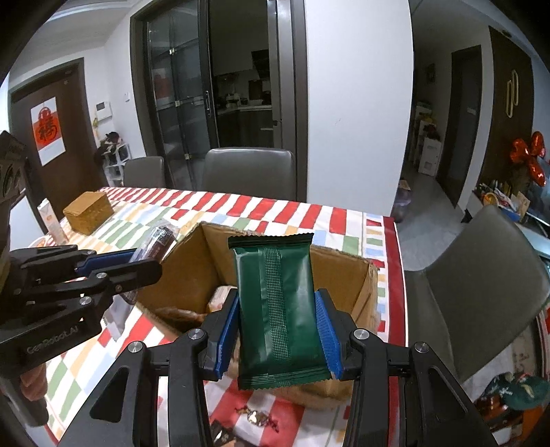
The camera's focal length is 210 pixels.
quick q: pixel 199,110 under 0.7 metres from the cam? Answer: no
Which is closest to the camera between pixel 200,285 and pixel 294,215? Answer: pixel 200,285
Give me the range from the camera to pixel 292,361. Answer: 0.10 metres
